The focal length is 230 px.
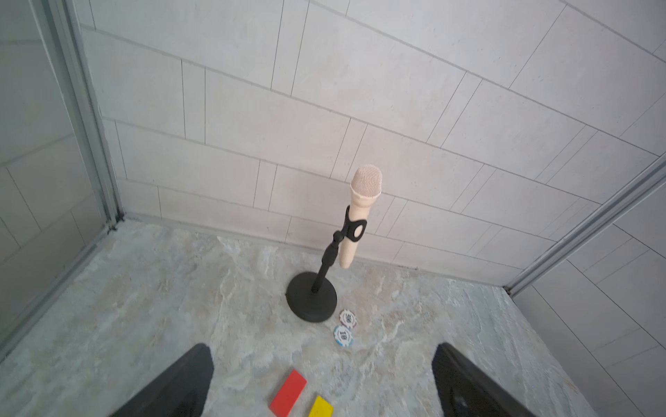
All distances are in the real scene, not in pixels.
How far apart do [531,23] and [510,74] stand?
66 millimetres

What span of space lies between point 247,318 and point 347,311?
203 millimetres

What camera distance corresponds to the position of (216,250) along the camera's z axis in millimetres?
512

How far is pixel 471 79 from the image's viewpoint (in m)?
0.411

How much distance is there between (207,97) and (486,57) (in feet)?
1.584

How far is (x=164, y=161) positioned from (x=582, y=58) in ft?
2.589

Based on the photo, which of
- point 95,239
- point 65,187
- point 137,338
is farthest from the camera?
point 95,239

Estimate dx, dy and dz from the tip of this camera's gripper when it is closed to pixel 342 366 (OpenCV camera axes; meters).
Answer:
(0.033, 0.196, 0.317)

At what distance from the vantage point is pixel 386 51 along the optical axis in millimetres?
380

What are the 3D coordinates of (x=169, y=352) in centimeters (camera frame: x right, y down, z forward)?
(-23.6, 19.2, 35.5)

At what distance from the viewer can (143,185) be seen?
50.1 cm

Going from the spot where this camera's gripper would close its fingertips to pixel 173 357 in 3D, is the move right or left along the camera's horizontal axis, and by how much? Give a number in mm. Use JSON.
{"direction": "left", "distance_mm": 227}

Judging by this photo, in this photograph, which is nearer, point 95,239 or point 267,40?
point 267,40

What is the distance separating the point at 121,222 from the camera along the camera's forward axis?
50.3cm

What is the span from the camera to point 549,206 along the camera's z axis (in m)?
0.581

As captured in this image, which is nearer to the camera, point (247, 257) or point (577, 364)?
point (247, 257)

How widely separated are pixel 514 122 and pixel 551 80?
0.076m

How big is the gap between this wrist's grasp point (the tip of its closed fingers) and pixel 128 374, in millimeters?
387

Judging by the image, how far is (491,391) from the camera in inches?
2.58

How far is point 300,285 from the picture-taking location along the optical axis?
0.497 meters

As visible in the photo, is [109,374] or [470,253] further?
[470,253]

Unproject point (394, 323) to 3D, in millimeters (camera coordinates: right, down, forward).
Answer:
(156, 215, 509)

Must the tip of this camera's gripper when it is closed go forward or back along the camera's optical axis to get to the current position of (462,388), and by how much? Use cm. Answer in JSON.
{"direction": "back", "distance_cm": 2.1}

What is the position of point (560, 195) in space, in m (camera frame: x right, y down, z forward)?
(0.575, -0.053, 0.563)

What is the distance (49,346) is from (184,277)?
0.181 meters

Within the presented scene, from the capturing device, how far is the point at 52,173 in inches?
14.77

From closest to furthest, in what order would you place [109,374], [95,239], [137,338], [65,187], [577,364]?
1. [109,374]
2. [137,338]
3. [65,187]
4. [95,239]
5. [577,364]
